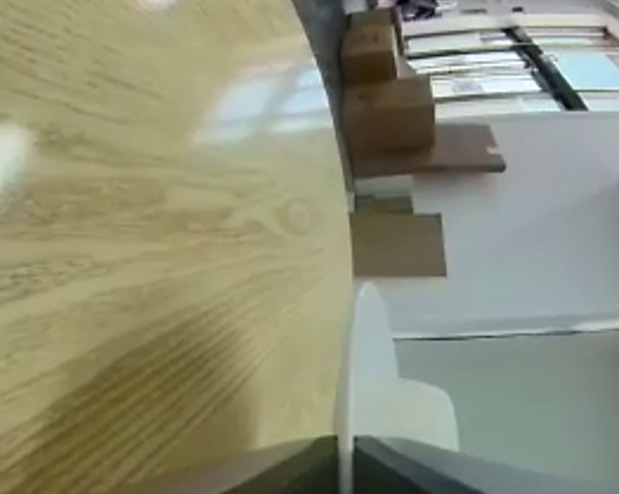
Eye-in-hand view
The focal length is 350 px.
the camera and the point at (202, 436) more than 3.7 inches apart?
yes
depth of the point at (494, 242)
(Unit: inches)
approx. 88.7 inches
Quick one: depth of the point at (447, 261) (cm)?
approx. 228.2 centimetres
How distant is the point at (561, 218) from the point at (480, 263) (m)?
approx. 0.738 metres
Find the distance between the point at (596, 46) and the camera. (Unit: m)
approx. 4.075 metres
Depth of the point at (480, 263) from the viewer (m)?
approx. 2.195 metres
